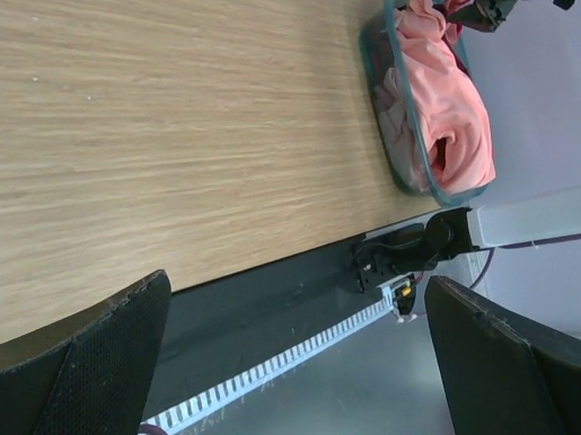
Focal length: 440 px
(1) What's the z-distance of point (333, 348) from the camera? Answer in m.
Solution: 0.584
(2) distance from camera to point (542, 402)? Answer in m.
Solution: 0.075
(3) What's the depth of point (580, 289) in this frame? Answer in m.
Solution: 0.779
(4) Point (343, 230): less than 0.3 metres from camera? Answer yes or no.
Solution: No
